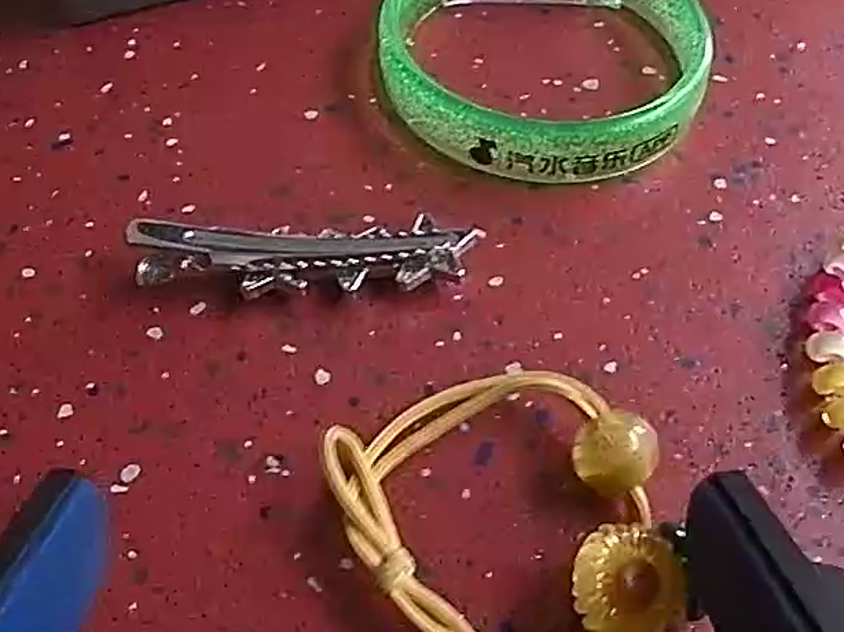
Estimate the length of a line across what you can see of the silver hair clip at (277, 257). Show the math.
Actual span ≈ 6.2 cm
Edge pixels: (138, 259), (465, 256)
Apparent span = √((465 - 138)² + (259 - 256)²) = 327 px
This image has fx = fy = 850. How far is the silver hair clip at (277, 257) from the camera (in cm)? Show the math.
Distance from the camera = focal length · actual span / apparent span = 850 · 6.2 / 327 = 16.1 cm
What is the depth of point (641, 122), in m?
0.158
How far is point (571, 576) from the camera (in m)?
0.122
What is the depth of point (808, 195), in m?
0.163
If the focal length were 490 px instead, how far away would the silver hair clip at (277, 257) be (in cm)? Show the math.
Distance from the camera = focal length · actual span / apparent span = 490 · 6.2 / 327 = 9.3 cm
